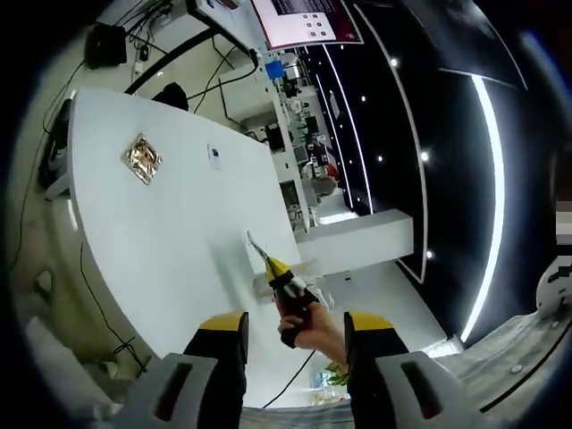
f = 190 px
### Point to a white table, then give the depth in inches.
[169, 242], 9.1 in

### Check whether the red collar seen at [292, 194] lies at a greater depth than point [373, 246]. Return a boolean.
not in view

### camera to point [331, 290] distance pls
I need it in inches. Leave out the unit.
136.1

